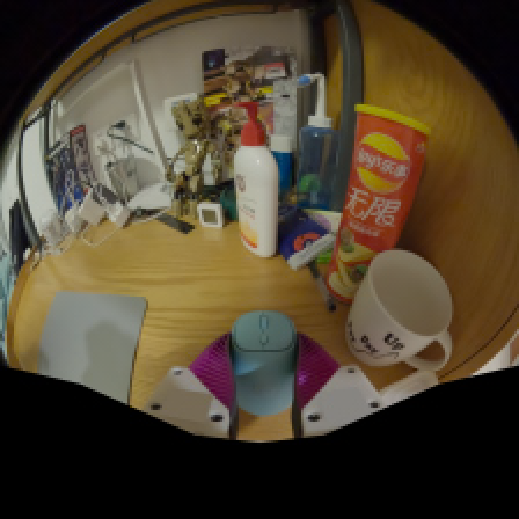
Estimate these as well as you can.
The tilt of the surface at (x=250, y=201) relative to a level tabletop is 87 deg.
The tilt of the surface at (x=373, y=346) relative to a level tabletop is 86 deg.
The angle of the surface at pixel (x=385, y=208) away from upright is 0 deg.
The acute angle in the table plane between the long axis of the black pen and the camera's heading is 11 deg.
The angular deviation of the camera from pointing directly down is 46 deg.
